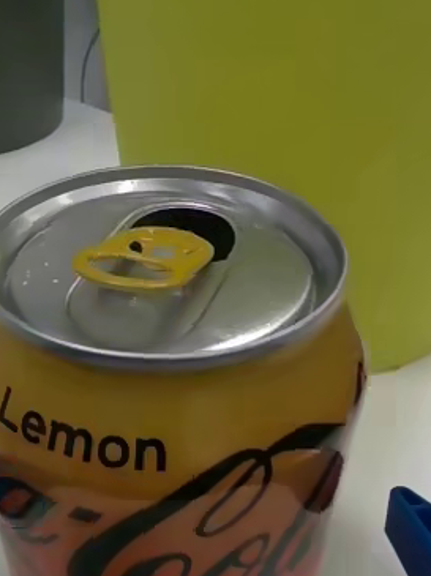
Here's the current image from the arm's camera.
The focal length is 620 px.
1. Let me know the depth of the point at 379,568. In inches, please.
~7.3 in.
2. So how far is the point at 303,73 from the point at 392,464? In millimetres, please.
~134 mm.
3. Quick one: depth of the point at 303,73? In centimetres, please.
~18.0 cm.
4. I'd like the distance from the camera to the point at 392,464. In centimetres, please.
~22.0 cm.
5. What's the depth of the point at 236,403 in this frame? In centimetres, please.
~7.8 cm.
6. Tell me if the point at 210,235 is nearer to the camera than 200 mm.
Yes.
